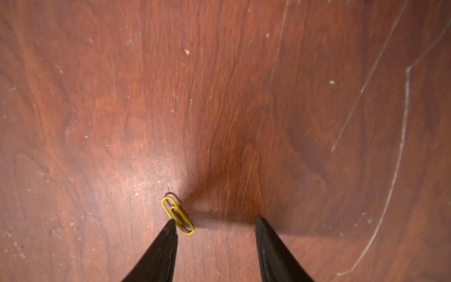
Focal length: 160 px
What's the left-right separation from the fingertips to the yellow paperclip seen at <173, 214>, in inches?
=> Approximately 1.1 in left.
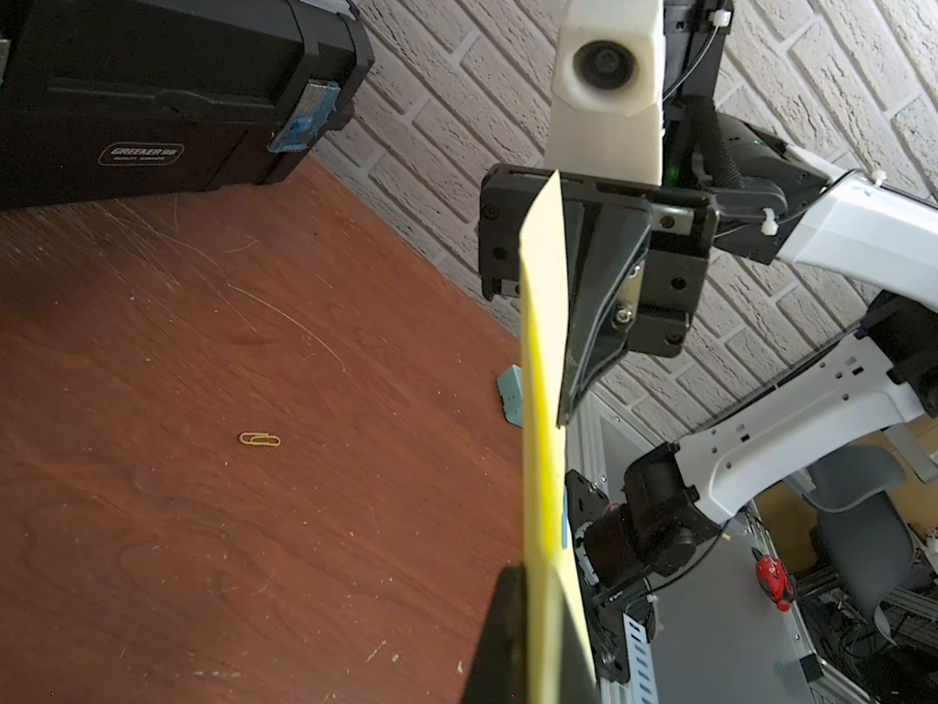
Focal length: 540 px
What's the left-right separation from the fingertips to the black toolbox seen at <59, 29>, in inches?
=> Approximately 9.0 in left.
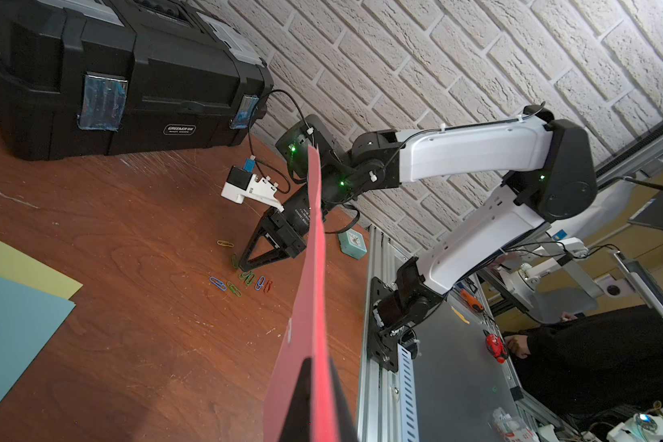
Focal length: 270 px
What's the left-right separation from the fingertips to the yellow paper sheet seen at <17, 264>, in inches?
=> Approximately 12.1 in left.
